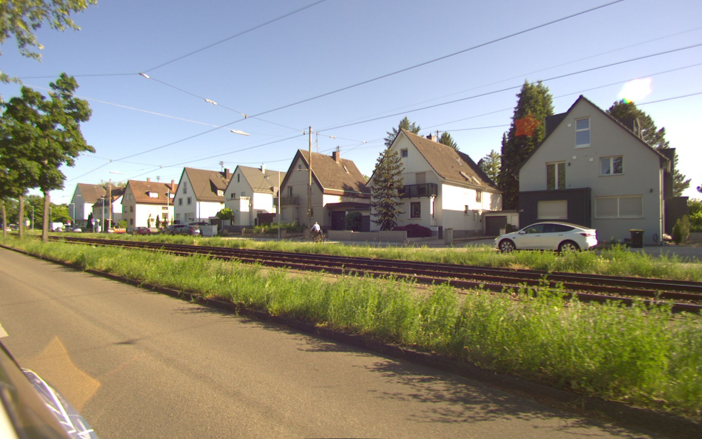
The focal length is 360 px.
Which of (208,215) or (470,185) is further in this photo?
(208,215)

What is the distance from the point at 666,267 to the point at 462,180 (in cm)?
2765

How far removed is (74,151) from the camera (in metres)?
24.4

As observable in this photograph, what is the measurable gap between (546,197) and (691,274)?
55.3 feet

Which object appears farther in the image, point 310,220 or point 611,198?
point 310,220

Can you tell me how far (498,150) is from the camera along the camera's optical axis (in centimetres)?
5108

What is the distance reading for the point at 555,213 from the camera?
83.0ft

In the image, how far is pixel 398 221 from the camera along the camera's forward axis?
3546cm

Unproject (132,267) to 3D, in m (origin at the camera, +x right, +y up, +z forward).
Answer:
(-6.89, -1.53, 11.78)

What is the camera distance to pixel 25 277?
1241cm

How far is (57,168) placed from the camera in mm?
24806

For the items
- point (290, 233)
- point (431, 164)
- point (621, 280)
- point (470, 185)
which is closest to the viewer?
point (621, 280)

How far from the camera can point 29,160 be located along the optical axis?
2553 centimetres

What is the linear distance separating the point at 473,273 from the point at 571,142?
1912 cm

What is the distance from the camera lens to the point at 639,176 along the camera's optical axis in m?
23.3

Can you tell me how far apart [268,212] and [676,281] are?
4854 centimetres

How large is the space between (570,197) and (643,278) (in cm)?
1650

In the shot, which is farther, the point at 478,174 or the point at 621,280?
the point at 478,174

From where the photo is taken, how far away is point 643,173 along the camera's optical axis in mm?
23185

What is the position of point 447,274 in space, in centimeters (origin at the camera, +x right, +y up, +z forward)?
(344, -183, 1230)

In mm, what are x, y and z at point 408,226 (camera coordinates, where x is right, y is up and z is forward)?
(5797, -770, 33510)

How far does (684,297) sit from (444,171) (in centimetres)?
2804

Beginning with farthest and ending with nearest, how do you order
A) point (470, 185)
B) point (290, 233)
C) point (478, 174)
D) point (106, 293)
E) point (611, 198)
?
point (478, 174)
point (290, 233)
point (470, 185)
point (611, 198)
point (106, 293)
